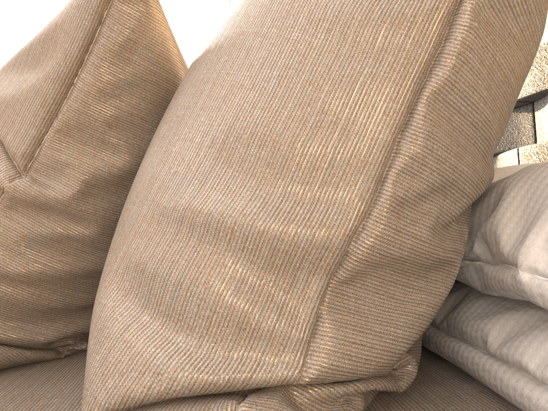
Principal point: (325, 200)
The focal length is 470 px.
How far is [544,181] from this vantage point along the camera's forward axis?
351 millimetres

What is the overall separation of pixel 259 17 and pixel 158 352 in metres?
0.24

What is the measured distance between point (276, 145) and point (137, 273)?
0.12 metres

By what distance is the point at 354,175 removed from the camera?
0.98 feet

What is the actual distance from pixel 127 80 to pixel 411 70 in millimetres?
292

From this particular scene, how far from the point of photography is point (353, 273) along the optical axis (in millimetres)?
302

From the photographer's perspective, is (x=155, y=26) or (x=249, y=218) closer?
(x=249, y=218)

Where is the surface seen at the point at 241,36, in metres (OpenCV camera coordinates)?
(-0.06, -0.12, 0.34)

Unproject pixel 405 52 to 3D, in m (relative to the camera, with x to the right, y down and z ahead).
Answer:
(0.05, -0.10, 0.30)

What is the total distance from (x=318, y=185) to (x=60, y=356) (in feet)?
1.41

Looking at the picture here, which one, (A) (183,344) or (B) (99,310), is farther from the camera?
(B) (99,310)

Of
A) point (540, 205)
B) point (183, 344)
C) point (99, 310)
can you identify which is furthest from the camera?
point (540, 205)

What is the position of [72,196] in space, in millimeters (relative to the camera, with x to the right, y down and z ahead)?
(-249, -5, 462)

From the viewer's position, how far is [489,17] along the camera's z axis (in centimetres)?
32

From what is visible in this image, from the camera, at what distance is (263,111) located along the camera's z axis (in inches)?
12.3

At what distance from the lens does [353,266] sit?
11.8 inches

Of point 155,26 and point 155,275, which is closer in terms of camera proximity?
point 155,275

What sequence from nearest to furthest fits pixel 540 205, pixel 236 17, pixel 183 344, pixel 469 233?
pixel 183 344 < pixel 540 205 < pixel 236 17 < pixel 469 233

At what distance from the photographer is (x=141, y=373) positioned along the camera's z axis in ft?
0.91

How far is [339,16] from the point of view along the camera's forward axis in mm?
310

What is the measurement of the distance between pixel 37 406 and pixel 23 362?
0.49ft

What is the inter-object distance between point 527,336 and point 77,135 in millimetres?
433

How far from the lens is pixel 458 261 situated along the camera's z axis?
0.36 metres
